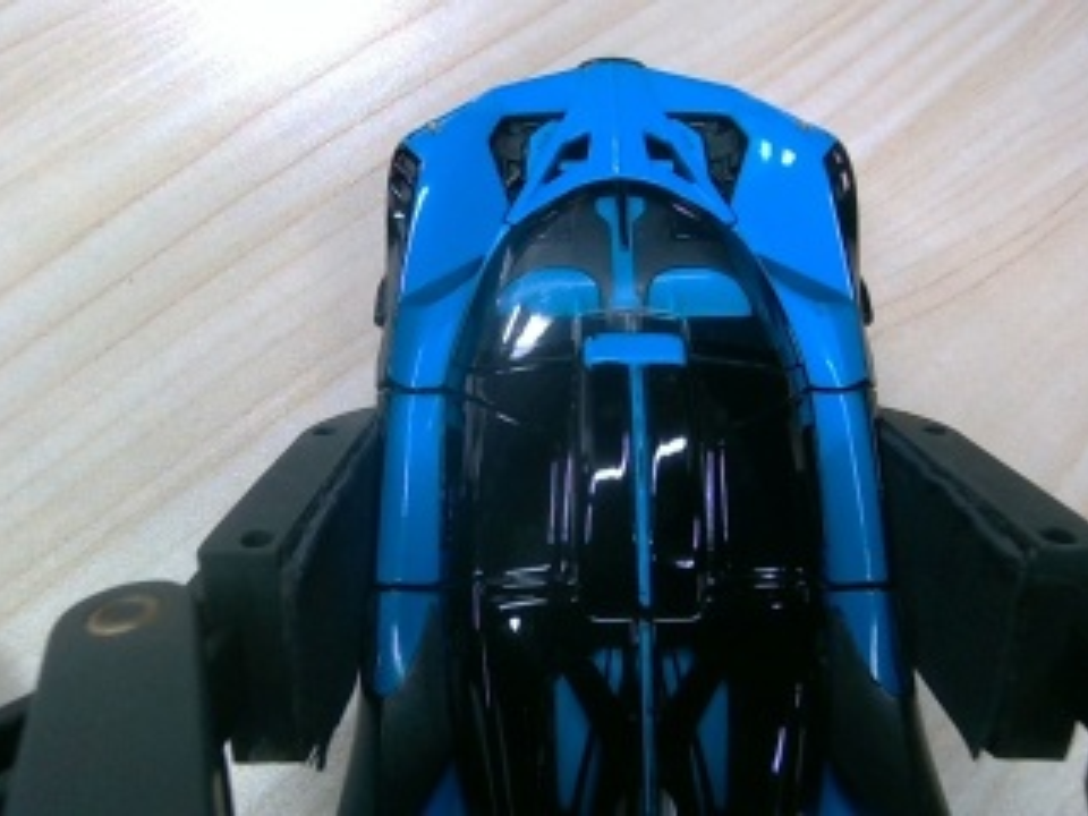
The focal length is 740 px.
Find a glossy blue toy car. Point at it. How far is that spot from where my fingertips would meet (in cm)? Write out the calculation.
Where the fingertips would meet: pixel (614, 457), depth ~ 11.4 cm
Glossy blue toy car: pixel (637, 651), depth ~ 7.3 cm
Ahead = object depth - fingertip depth = 7.3 - 11.4 = -4.1 cm
Right of the fingertips ~ -0.1 cm
Down from the fingertips ~ 1.7 cm
Distance = sqrt(ahead**2 + right**2 + down**2) = sqrt((-4.1)**2 + (-0.1)**2 + 1.7**2) = 4.4 cm
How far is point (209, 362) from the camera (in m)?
0.121
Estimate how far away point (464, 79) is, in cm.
14.1
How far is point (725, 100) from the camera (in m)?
0.094
